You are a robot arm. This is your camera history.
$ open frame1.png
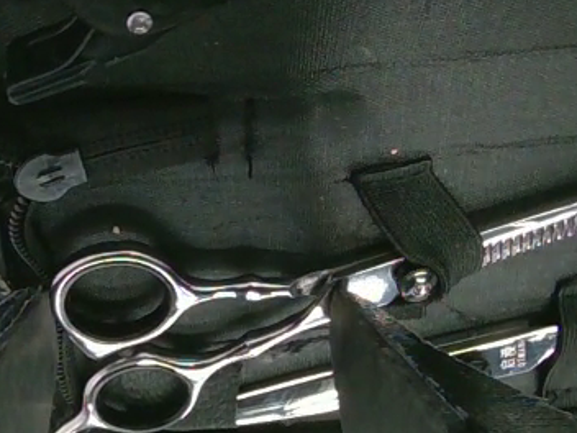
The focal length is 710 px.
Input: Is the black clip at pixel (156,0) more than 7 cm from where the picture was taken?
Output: yes
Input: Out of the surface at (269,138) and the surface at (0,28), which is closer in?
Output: the surface at (0,28)
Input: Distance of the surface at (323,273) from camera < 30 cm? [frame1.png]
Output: yes
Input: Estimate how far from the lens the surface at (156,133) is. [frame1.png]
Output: about 12.7 cm
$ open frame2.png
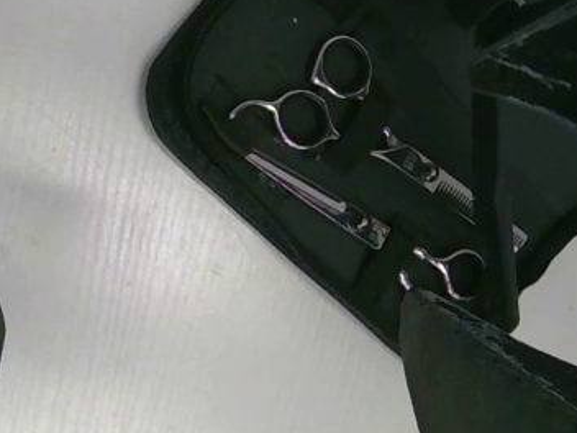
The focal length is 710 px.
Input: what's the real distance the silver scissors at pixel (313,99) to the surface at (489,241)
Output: about 10.8 cm
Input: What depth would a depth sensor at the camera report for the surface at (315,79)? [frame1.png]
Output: about 13.0 cm
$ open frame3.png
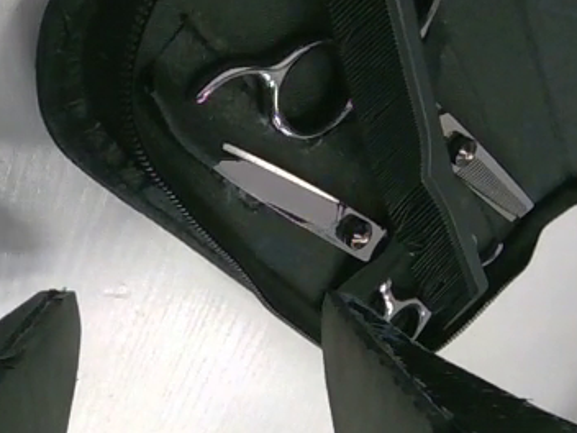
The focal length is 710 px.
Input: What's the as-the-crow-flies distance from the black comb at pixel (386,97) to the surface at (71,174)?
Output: about 8.2 cm
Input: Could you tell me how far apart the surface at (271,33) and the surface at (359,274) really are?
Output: about 9.5 cm
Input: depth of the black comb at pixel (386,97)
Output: about 18.0 cm
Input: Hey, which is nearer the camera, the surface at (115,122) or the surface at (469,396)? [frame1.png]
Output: the surface at (469,396)
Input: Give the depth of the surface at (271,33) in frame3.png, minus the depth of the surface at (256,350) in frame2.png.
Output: -15.8 cm
